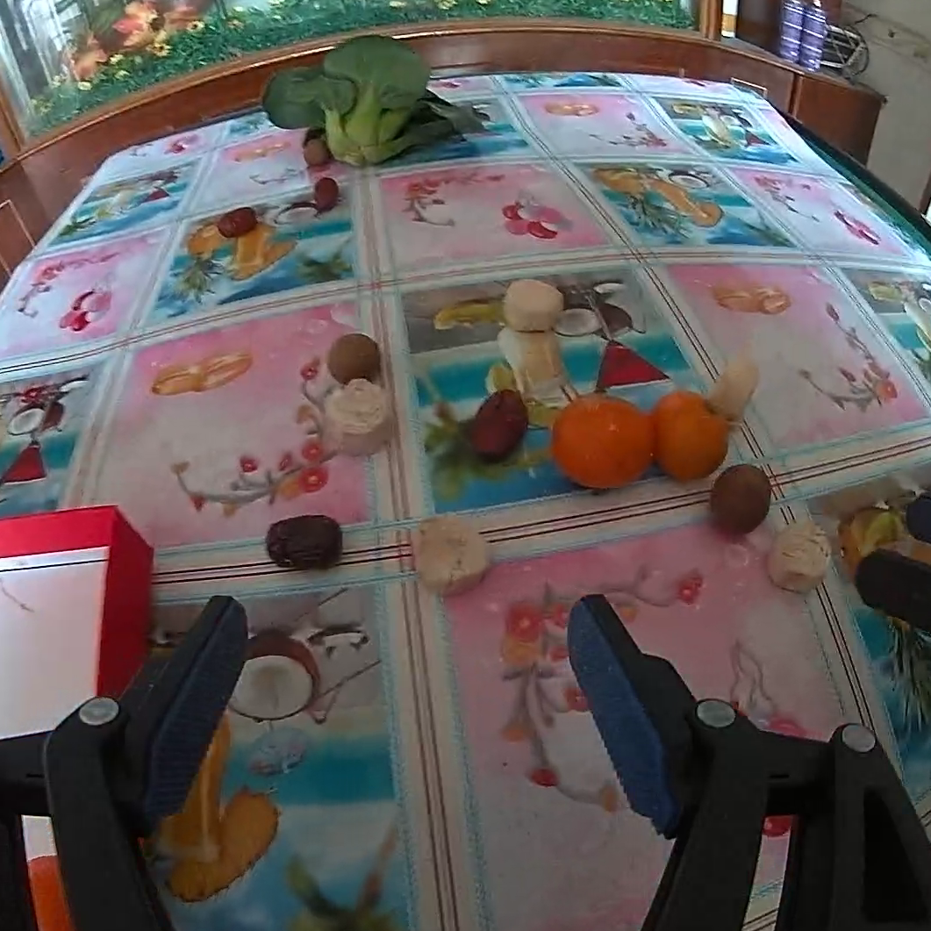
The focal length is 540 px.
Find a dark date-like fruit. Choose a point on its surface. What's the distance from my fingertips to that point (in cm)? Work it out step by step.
Where the fingertips would meet: pixel (404, 607), depth ≈ 13.1 cm
Dark date-like fruit: pixel (304, 542), depth ≈ 17.2 cm
Forward = object depth − fingertip depth = 17.2 − 13.1 = 4.1 cm
Right of the fingertips ≈ -3.2 cm
Down from the fingertips ≈ -1.0 cm
Total distance = √(forward² + right² + down²) = √(4.1² + (-3.2)² + (-1.0)²) = 5.3 cm
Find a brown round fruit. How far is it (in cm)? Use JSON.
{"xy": [741, 498], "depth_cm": 15.4}
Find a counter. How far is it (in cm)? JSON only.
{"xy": [675, 231], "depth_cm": 27.7}
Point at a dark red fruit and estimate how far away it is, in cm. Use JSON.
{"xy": [499, 426], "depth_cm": 18.8}
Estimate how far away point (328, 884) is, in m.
0.116
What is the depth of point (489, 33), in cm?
89.7
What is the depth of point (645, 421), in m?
0.168
